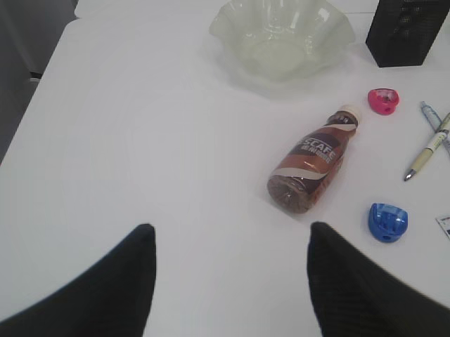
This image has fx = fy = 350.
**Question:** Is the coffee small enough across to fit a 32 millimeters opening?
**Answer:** No.

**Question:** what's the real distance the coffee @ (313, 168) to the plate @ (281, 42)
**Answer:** 316 millimeters.

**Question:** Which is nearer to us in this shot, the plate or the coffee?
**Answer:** The coffee.

